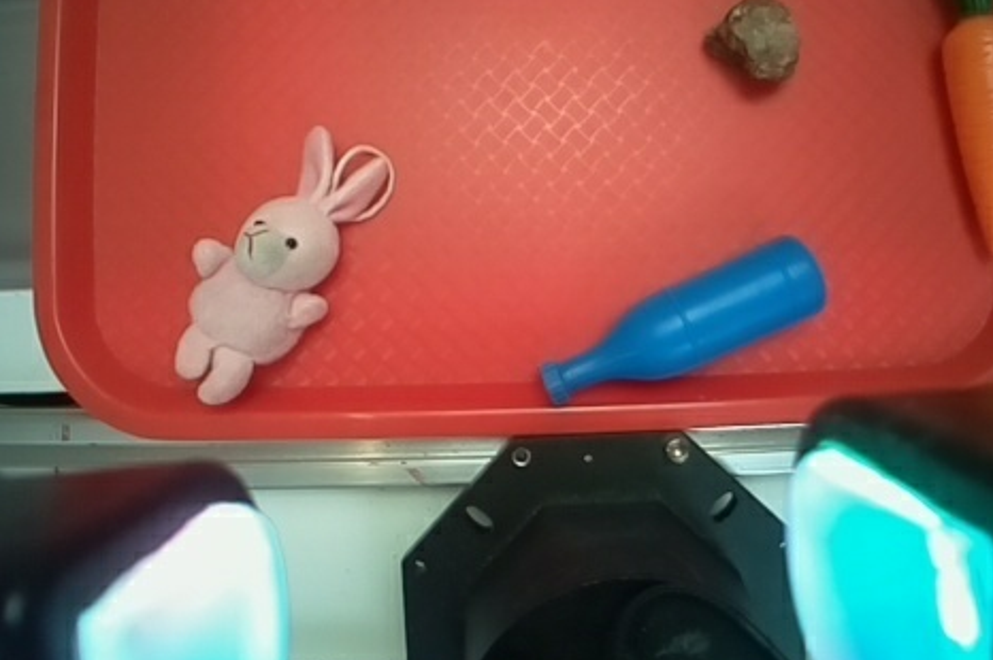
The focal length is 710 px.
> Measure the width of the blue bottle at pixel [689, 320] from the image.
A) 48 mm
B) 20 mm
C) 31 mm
C
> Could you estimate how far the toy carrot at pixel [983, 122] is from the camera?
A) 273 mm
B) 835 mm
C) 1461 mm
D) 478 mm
A
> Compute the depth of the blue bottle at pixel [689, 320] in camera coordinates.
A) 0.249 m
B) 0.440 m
A
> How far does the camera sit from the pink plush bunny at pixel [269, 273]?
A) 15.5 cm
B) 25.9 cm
B
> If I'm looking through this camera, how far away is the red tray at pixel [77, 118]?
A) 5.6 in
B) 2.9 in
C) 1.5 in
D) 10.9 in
D
